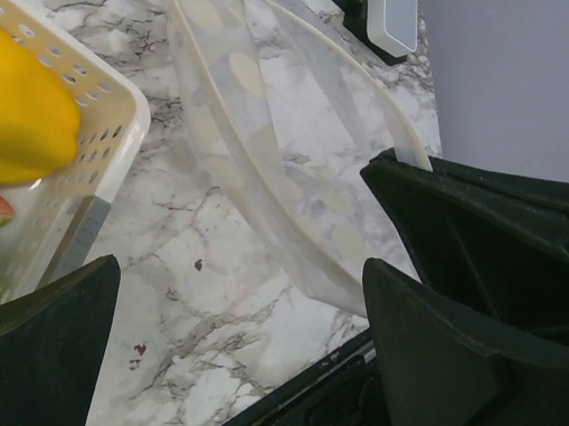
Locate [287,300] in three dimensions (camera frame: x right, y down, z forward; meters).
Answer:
(0.003, 0.085, 0.431)

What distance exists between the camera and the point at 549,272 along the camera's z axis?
0.15 metres

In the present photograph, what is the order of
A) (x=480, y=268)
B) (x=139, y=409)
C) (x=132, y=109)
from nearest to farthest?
(x=480, y=268) < (x=132, y=109) < (x=139, y=409)

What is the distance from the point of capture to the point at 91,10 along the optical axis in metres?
0.30

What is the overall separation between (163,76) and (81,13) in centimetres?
7.2

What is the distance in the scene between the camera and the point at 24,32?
0.689 ft

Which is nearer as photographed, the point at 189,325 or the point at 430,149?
the point at 189,325

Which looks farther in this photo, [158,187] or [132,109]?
[158,187]

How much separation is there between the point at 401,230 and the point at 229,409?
26.8 centimetres

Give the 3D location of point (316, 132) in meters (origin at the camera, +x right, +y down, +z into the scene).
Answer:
(0.034, -0.085, 0.467)

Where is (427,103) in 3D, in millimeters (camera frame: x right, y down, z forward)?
(206, -158, 642)

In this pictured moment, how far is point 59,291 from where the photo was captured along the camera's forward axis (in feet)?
0.35

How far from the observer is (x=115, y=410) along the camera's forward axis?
0.31m

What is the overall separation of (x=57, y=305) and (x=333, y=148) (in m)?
0.41

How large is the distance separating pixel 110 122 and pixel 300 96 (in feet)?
0.80

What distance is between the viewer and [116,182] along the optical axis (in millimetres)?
227

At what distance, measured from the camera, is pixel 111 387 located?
0.999ft

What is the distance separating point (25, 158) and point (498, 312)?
0.23 m

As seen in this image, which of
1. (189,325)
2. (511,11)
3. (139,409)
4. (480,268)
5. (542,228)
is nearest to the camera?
(542,228)

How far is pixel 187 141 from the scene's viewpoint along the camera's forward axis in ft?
1.16

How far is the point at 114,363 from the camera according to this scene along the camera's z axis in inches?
12.09

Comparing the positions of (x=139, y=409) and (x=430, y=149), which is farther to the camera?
(x=430, y=149)

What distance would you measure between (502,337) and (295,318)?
36.6 centimetres
